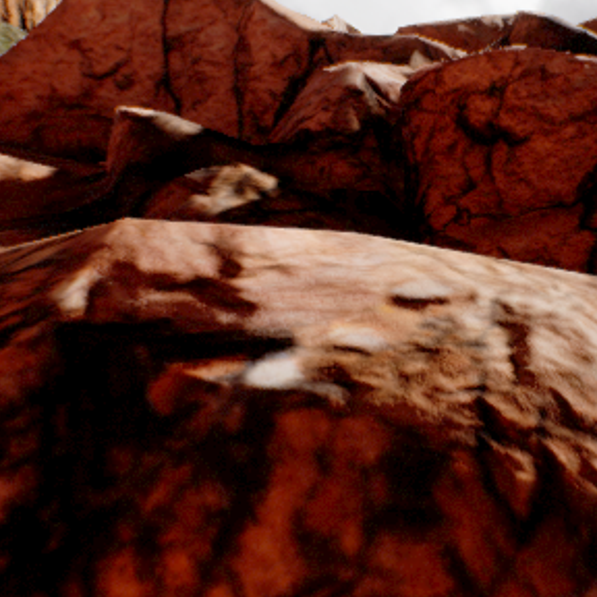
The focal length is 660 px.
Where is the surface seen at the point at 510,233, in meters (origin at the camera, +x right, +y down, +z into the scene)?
(4.43, -1.36, 13.19)

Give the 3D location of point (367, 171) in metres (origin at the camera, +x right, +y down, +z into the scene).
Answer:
(1.86, -3.33, 17.02)

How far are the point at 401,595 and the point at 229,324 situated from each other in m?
2.41

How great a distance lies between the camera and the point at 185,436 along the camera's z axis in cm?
468

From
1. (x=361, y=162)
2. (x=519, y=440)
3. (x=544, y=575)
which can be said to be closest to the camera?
(x=544, y=575)

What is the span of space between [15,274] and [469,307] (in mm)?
4011

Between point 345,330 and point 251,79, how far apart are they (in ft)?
75.1

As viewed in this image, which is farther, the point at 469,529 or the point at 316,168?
the point at 316,168

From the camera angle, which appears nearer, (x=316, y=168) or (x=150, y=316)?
(x=150, y=316)

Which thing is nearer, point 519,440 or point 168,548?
point 519,440

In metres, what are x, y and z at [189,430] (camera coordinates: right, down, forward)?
(-0.66, 0.84, 4.68)

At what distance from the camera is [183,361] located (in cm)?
487

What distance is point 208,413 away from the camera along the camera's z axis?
4.64m

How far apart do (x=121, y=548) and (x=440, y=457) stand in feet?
7.10

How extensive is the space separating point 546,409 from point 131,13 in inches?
1174

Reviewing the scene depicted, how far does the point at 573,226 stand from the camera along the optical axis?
1240 cm

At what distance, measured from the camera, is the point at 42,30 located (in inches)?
1208

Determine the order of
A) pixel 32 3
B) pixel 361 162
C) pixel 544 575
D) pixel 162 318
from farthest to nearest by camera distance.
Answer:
pixel 32 3
pixel 361 162
pixel 162 318
pixel 544 575

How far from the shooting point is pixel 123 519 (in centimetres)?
475

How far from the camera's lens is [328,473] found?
4.24m

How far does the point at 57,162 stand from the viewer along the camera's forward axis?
21.8 meters

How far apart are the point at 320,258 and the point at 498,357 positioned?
2.33 meters

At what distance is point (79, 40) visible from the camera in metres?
30.0
